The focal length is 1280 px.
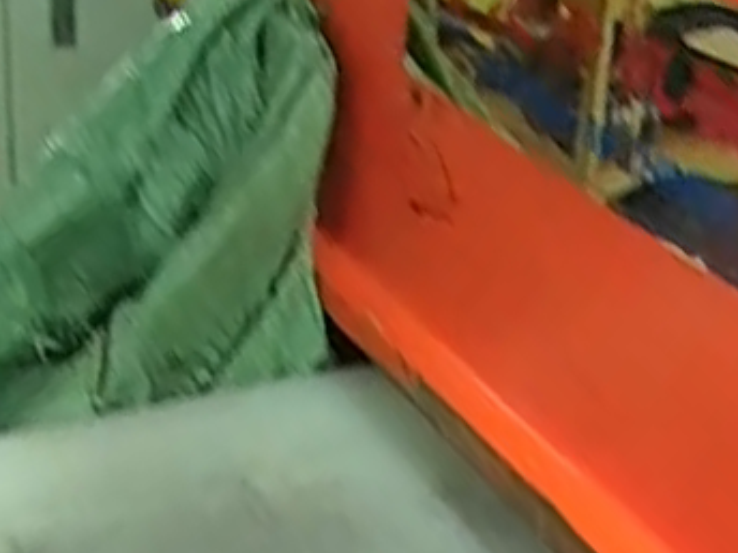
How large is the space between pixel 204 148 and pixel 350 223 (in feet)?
0.387

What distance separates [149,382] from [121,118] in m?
0.158

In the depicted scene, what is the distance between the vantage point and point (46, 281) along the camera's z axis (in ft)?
2.657

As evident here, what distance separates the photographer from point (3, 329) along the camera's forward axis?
0.788 meters

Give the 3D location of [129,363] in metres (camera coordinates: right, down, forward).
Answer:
(-0.137, 0.050, 0.734)

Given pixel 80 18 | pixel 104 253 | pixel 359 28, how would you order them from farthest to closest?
1. pixel 80 18
2. pixel 104 253
3. pixel 359 28

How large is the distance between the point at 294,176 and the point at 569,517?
0.262 m

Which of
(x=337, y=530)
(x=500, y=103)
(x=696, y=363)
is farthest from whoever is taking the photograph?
(x=500, y=103)

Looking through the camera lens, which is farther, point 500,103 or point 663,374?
point 500,103

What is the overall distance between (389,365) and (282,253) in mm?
90

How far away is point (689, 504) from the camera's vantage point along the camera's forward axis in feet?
1.746

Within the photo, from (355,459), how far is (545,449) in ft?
0.395

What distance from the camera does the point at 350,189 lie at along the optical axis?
0.777 metres

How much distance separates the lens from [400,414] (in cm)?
71.7

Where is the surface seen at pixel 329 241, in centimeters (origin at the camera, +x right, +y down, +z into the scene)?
(-2.4, -2.2, 78.2)

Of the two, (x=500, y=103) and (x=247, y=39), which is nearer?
(x=247, y=39)

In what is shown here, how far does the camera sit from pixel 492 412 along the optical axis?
25.66 inches

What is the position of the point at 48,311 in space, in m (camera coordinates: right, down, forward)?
(-0.208, 0.023, 0.832)

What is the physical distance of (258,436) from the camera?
2.341 feet

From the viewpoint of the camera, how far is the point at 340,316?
79.0 cm

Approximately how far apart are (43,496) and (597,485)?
287 mm

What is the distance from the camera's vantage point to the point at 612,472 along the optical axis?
22.79 inches
